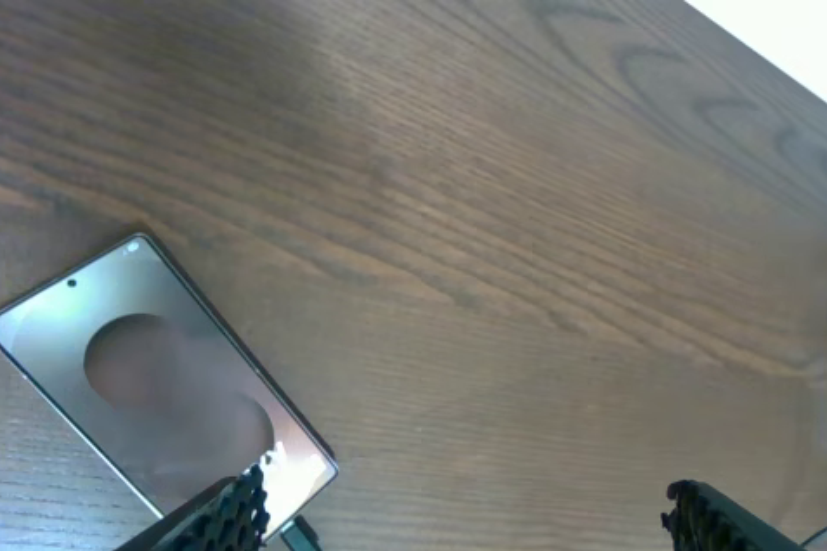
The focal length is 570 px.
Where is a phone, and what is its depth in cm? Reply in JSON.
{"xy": [117, 338], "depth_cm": 26.8}
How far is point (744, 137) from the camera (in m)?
0.58
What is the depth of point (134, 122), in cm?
28.8
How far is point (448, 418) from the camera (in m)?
0.37
